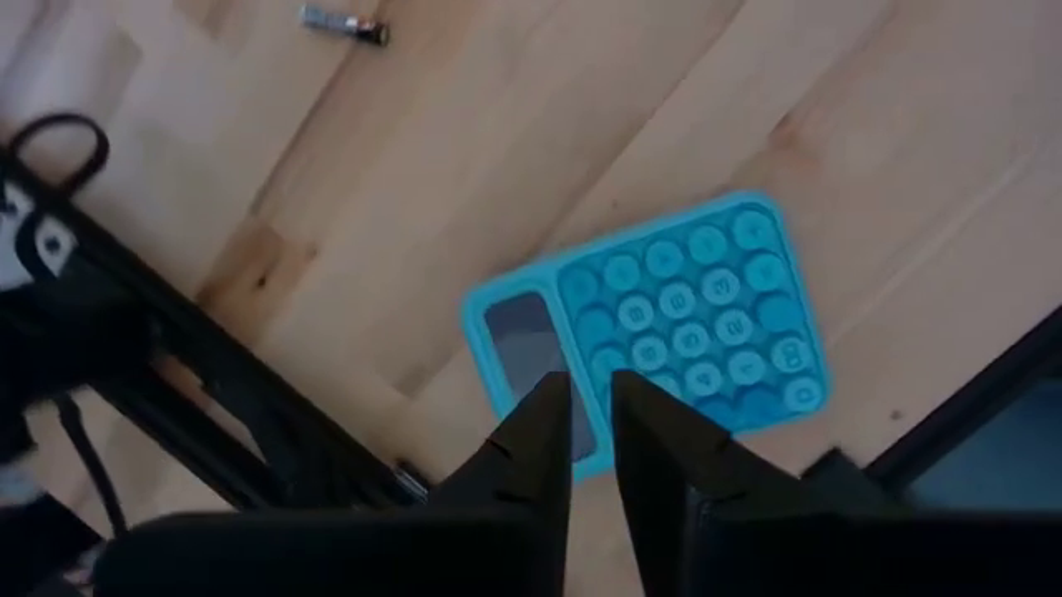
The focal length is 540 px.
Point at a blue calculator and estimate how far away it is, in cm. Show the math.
Location: (669, 300)
Endpoints: (490, 396), (805, 291)
Apparent size = √((805 - 490)² + (396 - 291)²) = 332 px
Actual size ≈ 15.4 cm
Distance from the camera = focal length × actual size / apparent size = 540 × 15.4 / 332 = 25.0 cm
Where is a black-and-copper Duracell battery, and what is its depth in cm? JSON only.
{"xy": [367, 30], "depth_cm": 25.7}
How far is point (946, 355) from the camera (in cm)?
25.6
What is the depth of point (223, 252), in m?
0.30
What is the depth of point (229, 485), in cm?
30.7
